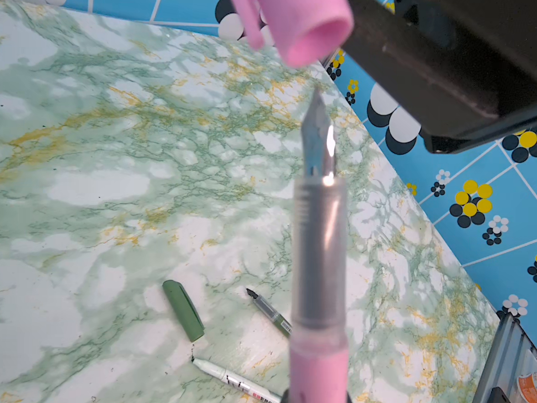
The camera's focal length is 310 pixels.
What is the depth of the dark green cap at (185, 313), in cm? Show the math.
True size ≈ 5.7 cm
Edge pixels: (169, 279), (198, 338)
Size in pixels = √((198 - 169)² + (338 - 279)²) = 66 px
Distance = focal length × true size / size in pixels = 310 × 5.7 / 66 = 26.8 cm
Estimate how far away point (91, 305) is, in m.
0.250
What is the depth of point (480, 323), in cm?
57.8
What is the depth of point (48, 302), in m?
0.235
